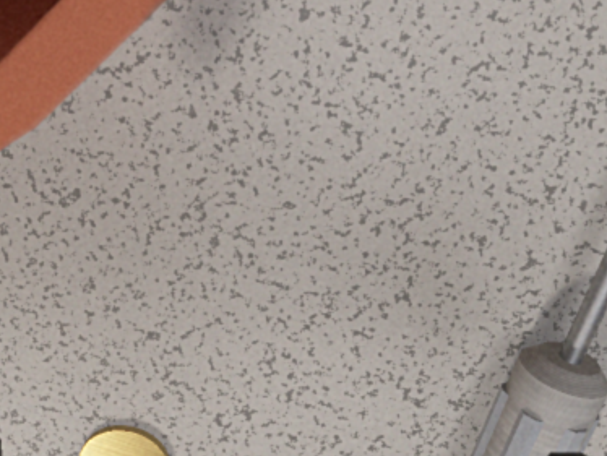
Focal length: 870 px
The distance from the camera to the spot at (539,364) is 16 centimeters.
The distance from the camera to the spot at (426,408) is 18 centimeters.
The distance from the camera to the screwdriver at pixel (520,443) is 16 centimeters.
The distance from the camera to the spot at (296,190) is 16 centimeters.
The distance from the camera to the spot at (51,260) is 17 centimeters.
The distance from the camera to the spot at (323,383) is 18 centimeters.
